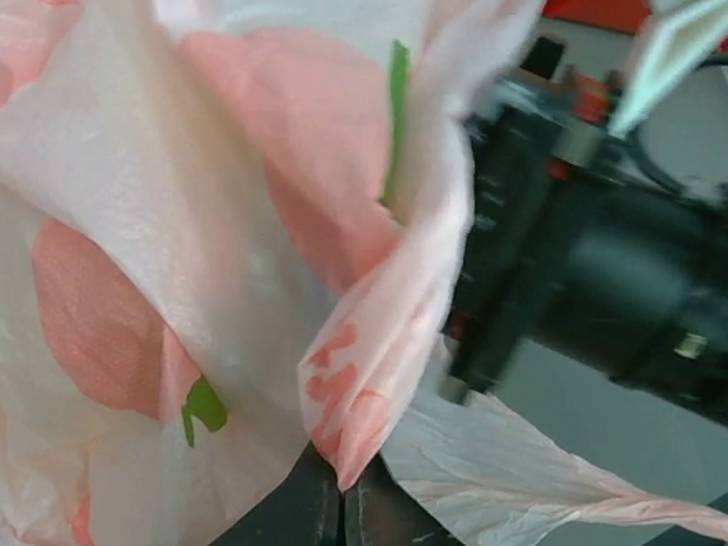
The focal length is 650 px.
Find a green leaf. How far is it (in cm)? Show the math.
Location: (204, 407)
Endpoints: (184, 420), (219, 398)
Size in pixels = √((219 - 184)² + (420 - 398)²) = 41 px
Physical size ≈ 1.3 cm
Depth = focal length × physical size / size in pixels = 650 × 1.3 / 41 = 20.6 cm
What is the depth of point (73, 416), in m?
0.222
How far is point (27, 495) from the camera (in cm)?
22.2
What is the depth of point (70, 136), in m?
0.189
